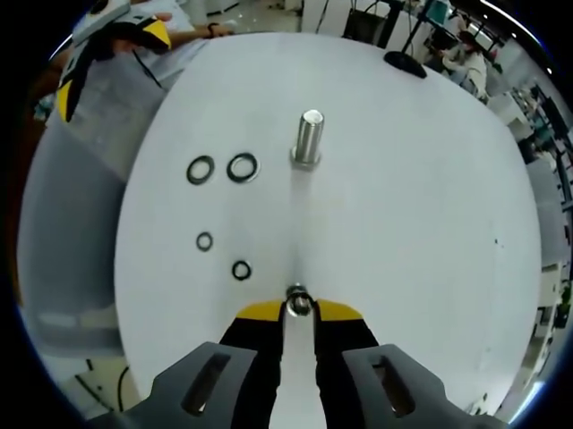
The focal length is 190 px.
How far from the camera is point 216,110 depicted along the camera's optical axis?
206 mm

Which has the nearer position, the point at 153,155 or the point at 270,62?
the point at 153,155

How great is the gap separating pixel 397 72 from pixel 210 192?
1.344 ft

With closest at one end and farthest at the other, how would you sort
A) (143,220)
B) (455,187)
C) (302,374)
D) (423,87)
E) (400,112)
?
(302,374)
(143,220)
(455,187)
(400,112)
(423,87)

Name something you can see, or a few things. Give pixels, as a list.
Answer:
- bolt (297, 299)

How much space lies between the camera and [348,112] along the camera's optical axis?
0.21 m

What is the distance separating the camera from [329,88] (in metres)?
0.22

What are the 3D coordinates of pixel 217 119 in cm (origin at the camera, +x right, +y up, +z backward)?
(-9.6, 12.5, -20.2)

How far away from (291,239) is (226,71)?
289mm

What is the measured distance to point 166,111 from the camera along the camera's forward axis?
0.679ft

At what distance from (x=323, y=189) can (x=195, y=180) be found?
13.5 centimetres

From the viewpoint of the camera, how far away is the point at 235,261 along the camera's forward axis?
16.5cm

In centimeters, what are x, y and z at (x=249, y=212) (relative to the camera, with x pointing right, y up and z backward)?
(-4.2, 0.6, -17.6)

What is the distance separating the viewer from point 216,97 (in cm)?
21.3

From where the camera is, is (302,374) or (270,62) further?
(270,62)

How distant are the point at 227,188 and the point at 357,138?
0.16m

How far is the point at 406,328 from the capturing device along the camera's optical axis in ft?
0.51

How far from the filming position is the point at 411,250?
0.17 metres
